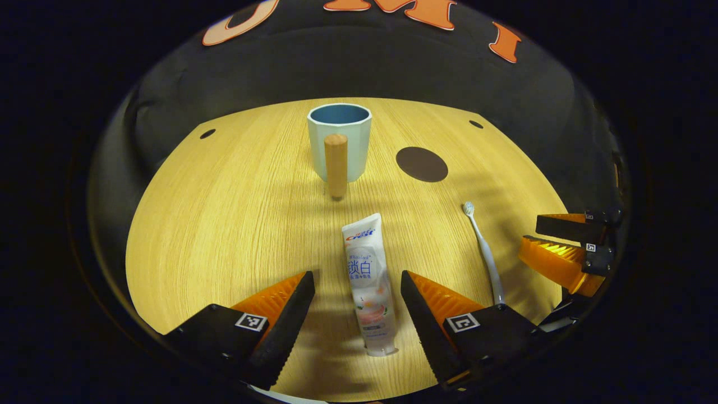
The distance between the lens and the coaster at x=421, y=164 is 27.6 centimeters.
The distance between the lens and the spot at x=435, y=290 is 10.7 centimeters.
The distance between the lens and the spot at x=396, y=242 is 19.6 centimeters.
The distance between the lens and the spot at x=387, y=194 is 23.6 centimeters.
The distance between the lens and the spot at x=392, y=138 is 31.8 centimeters.
